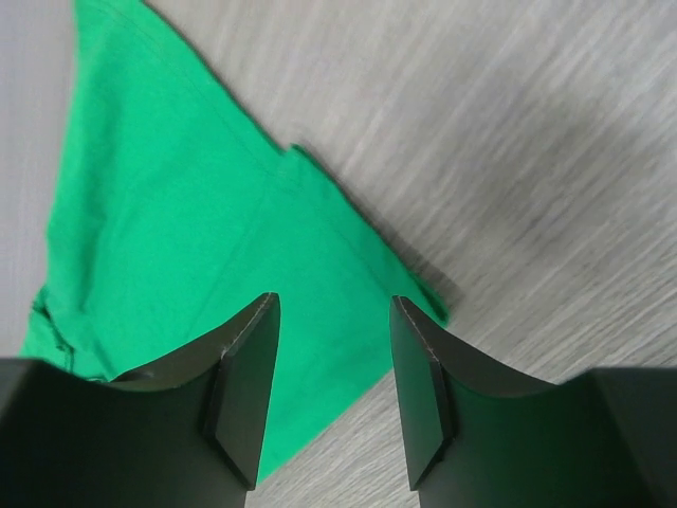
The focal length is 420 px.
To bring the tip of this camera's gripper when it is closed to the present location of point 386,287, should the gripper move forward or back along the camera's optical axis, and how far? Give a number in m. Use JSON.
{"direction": "forward", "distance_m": 0.047}

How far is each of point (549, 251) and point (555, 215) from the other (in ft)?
0.04

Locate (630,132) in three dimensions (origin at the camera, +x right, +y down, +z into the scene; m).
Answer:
(0.094, -0.039, 0.132)

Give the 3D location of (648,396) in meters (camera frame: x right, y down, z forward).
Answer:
(0.025, 0.012, 0.033)

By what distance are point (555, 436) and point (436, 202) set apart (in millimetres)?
141

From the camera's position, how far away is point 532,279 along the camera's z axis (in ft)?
0.53

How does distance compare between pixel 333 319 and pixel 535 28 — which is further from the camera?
pixel 333 319

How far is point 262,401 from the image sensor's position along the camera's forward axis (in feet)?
0.39

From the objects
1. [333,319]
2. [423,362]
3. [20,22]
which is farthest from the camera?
[20,22]

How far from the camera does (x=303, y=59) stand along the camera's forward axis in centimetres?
19.5

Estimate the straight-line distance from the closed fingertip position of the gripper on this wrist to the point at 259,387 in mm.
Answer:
45

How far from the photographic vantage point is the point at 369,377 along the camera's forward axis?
215 mm

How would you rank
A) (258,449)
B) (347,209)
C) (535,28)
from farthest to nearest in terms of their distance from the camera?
(347,209)
(535,28)
(258,449)

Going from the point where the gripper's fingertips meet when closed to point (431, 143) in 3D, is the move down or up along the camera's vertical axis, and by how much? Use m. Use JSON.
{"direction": "up", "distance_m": 0.063}

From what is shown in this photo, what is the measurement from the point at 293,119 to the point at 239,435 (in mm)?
158

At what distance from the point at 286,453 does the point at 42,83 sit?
0.36 meters

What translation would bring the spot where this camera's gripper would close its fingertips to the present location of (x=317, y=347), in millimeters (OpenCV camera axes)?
(-10, 35, 84)

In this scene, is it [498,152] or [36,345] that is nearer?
[498,152]

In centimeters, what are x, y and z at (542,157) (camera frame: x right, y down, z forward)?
(7.3, -3.5, 14.8)

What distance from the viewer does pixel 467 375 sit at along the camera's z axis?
0.243ft

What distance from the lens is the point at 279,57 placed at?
0.20 m

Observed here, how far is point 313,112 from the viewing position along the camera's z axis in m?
0.20

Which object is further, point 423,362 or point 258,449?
point 258,449

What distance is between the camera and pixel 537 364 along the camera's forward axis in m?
0.17

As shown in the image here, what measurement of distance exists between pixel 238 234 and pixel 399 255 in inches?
4.15

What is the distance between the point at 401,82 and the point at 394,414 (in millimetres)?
163

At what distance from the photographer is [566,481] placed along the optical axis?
1.57 inches
